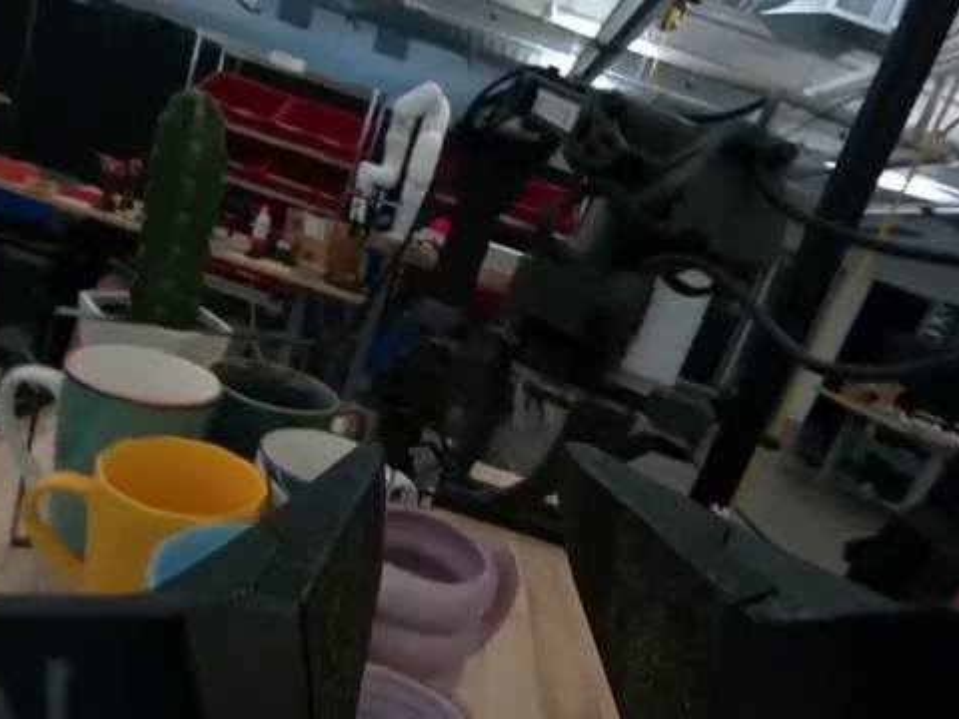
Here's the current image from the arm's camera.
The green mug @ (132, 392) lands on which side, left or right, if the image is flipped top-to-bottom? -> Left.
Taking error as where the robot ended minus where it should be, in image x increasing rightward: if it should be at the blue mug @ (186, 542) but ended at the white handle @ (34, 376), is the error positive or negative? -> Negative.
Suppose something hits the white handle @ (34, 376) on the side next to the blue mug @ (186, 542). Does the white handle @ (34, 376) move left or right in the image? -> Left.
If the green mug @ (132, 392) must leave the photo by the nearest side, which way does it travel, right or left? -> Left.
